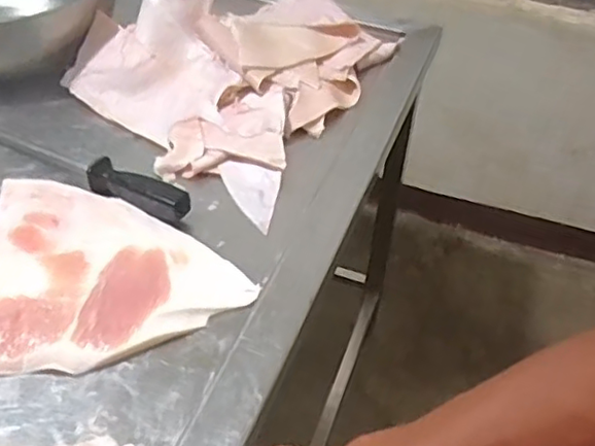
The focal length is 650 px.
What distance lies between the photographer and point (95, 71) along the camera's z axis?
0.87 meters

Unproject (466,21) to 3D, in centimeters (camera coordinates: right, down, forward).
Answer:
(37.7, -44.9, 140.8)

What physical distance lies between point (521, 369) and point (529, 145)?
1.36 meters

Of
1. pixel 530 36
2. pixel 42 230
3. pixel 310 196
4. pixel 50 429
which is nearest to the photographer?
pixel 50 429

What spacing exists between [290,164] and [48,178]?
276 millimetres

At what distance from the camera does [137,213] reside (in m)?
0.73

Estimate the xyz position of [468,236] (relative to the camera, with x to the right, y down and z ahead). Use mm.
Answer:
(500, 38, 1866)

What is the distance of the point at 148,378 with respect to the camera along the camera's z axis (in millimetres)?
586

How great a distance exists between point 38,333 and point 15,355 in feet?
0.09

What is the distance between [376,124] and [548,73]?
80.0 cm

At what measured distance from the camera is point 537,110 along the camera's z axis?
1547mm

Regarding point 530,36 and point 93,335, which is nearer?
point 93,335

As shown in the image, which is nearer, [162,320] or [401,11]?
[162,320]

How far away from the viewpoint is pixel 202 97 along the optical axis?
84.7 centimetres

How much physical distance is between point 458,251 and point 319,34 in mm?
988

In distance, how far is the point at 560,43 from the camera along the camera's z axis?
1385 mm

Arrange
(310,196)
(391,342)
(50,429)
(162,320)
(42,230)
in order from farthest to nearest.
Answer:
(391,342) > (310,196) > (42,230) > (162,320) > (50,429)

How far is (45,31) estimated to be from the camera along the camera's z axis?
849mm

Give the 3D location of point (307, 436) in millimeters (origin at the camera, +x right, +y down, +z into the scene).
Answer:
(25, 462, 1450)

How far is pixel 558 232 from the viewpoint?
1.77 meters

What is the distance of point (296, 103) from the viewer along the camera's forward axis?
871 millimetres

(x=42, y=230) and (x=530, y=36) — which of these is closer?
(x=42, y=230)

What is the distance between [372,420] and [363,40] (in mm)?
881
